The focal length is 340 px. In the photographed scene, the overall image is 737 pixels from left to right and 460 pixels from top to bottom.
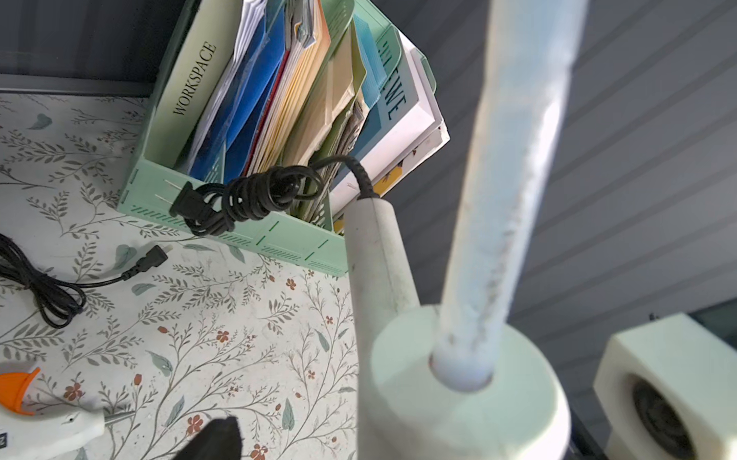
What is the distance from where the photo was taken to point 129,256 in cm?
36.9

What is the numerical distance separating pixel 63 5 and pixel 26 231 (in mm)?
239

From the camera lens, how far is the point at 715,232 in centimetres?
46.7

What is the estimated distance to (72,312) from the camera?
0.307m

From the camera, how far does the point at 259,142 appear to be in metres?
0.424

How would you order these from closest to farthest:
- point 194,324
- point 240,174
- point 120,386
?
point 120,386, point 194,324, point 240,174

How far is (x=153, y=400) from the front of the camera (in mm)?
322

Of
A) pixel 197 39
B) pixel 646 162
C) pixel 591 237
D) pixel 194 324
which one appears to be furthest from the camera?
pixel 591 237

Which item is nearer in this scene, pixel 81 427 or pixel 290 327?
pixel 81 427

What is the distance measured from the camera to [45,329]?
0.971 feet

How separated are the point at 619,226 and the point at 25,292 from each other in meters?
0.715

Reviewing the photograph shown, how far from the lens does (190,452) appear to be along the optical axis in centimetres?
7.7

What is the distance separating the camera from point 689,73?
0.445m

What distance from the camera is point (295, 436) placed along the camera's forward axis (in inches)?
15.59

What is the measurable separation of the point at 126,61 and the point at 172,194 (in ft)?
0.786

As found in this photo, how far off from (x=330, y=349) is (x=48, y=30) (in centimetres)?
49.2

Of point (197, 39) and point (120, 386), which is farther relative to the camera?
point (197, 39)

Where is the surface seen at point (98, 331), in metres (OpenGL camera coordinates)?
(-0.254, -0.090, -0.319)

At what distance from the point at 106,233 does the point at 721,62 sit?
741 mm

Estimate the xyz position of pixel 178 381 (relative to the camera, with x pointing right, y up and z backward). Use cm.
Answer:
(-19.2, -14.4, -34.3)

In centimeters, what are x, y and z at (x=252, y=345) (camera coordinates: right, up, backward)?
(-14.1, -13.3, -41.5)

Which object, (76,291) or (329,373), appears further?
(329,373)

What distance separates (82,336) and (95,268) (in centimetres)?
6.6
